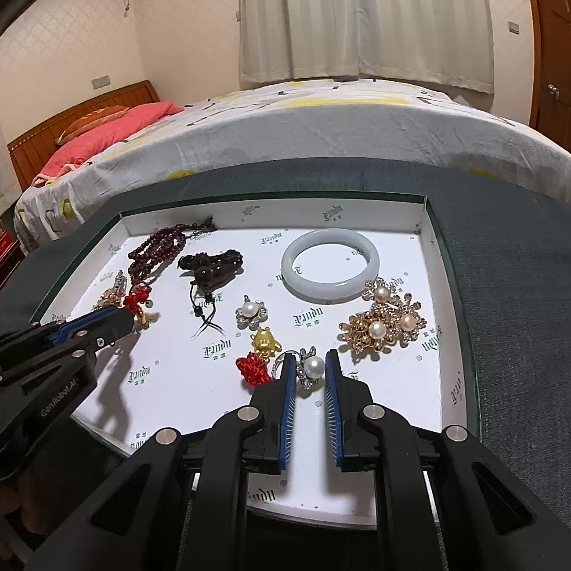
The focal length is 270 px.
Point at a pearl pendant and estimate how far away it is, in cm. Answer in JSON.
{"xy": [377, 330], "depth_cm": 13.4}
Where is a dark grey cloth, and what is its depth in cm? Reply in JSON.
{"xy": [528, 308], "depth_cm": 14.8}
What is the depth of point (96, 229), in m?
0.339
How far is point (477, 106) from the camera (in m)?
1.203
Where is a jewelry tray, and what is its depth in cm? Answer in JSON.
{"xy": [162, 375], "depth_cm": 14.3}
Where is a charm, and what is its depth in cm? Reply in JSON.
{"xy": [252, 312], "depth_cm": 16.3}
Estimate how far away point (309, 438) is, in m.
0.115
